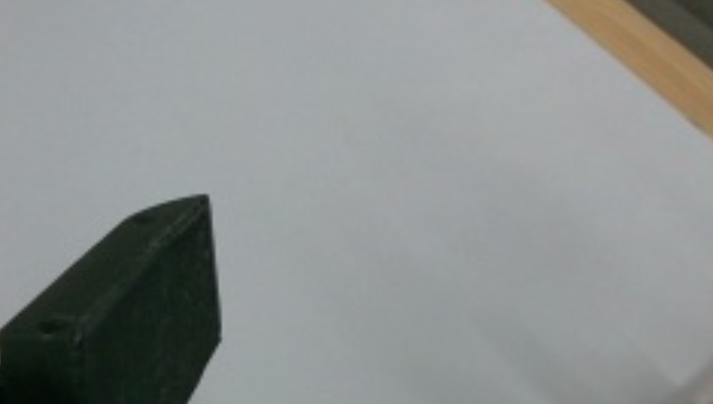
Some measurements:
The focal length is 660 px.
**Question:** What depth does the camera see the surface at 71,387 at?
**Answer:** 6.6 cm from the camera.

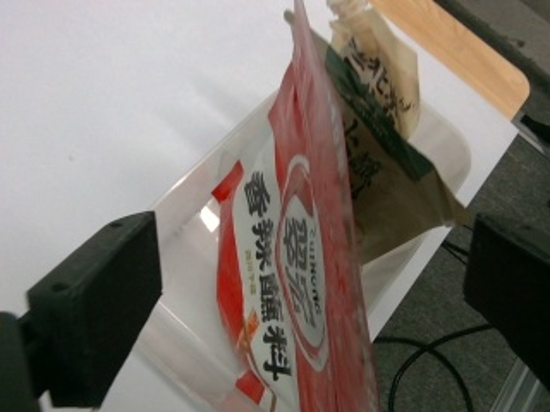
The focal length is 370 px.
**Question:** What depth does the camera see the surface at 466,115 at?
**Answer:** 37.4 cm from the camera.

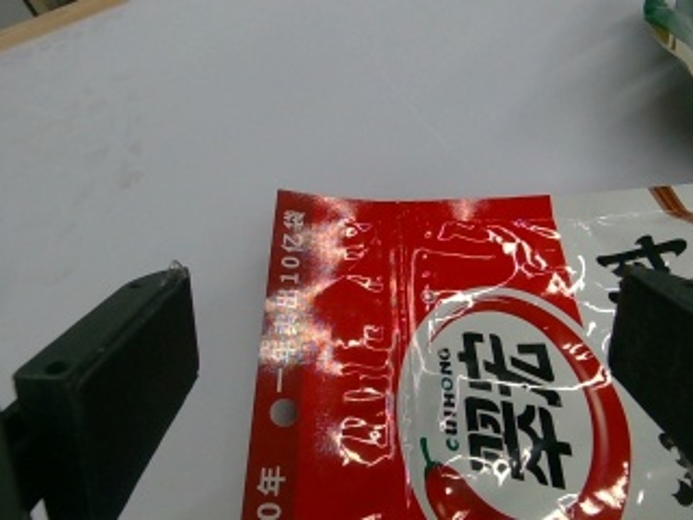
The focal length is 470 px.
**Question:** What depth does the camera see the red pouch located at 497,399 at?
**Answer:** 13.8 cm from the camera.

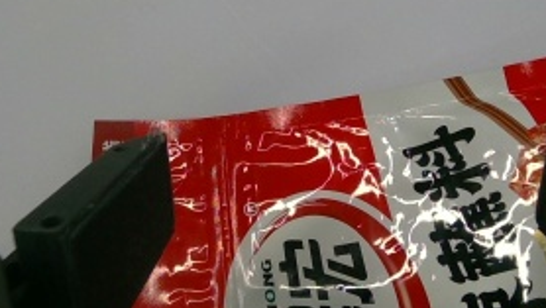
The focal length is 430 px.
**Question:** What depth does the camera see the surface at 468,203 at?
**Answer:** 14.2 cm from the camera.

